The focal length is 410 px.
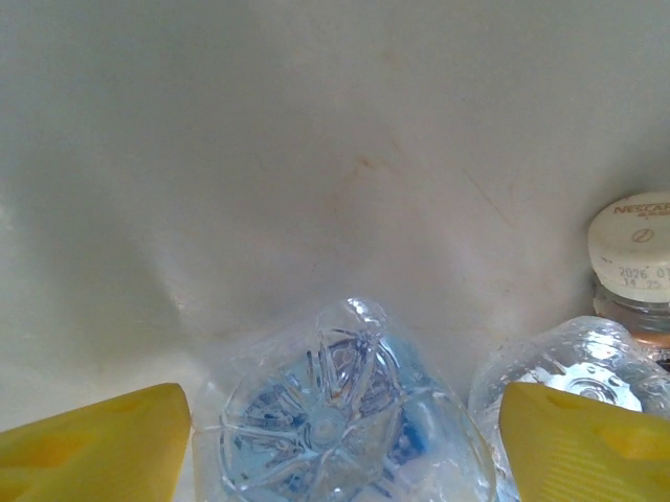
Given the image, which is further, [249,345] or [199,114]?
[249,345]

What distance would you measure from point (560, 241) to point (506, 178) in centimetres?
3.7

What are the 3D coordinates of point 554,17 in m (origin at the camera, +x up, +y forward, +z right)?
(0.052, 0.091, 0.049)

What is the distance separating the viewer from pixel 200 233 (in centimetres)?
8.8

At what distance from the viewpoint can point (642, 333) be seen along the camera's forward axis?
0.121m

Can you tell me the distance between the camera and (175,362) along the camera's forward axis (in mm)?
102

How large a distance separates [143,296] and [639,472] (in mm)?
93

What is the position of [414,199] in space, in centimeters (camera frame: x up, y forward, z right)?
(1.3, 10.3, 2.0)

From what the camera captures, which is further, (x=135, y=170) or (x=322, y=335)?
(x=322, y=335)

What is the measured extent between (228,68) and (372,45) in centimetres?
2.8

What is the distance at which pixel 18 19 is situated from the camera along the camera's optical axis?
0.202ft

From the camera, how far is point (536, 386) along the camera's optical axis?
0.085 m

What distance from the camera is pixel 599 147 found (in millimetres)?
116

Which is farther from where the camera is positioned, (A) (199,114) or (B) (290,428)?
(B) (290,428)

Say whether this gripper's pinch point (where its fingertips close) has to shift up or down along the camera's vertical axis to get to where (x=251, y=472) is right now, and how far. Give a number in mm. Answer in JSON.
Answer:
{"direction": "down", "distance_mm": 18}

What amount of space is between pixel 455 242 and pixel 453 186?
17 millimetres

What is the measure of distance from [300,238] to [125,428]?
0.051m

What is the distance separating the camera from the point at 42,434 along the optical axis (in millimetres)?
71

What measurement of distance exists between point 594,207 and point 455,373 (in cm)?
7.1

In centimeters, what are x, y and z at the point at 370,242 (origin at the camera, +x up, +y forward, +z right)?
(0.2, 10.5, 0.9)

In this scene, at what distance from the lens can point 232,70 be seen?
0.075 m

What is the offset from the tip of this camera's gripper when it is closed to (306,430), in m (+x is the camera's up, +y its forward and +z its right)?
(-0.009, 0.006, -0.009)

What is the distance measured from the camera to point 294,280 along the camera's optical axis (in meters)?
0.103

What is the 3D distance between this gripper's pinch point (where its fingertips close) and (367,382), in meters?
0.015

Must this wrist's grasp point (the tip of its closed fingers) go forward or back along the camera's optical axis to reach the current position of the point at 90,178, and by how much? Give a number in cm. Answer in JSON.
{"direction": "back", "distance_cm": 1.8}
